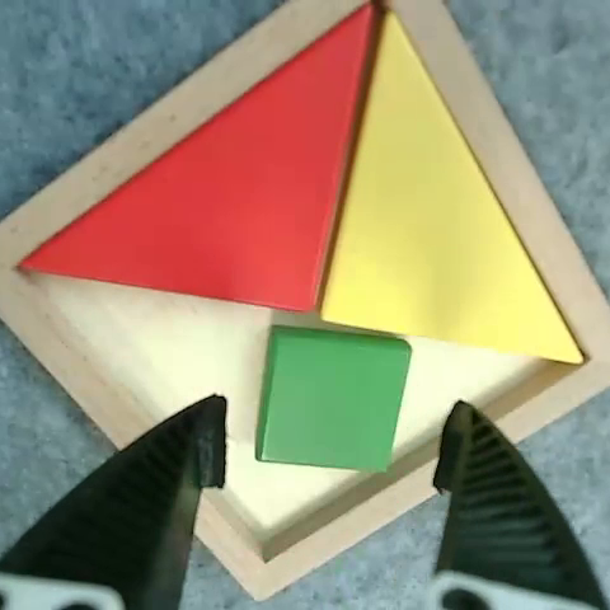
Question: Suppose a light puff of air blows the green square slightly toward the camera's right. Do the green square and the red triangle at (x=230, y=205) end up further apart or closer together?
[A] further apart
[B] closer together
Answer: [A] further apart

Question: When handing tools across in bottom-to-top image order, which of the green square or the red triangle at (x=230, y=205) passes over first?
[A] the green square
[B] the red triangle
Answer: [A] the green square

Question: Held up as a printed transparency and seen from its reverse side, which side of the red triangle at (x=230, y=205) would the green square be on, right or left?
[A] left
[B] right
Answer: [A] left

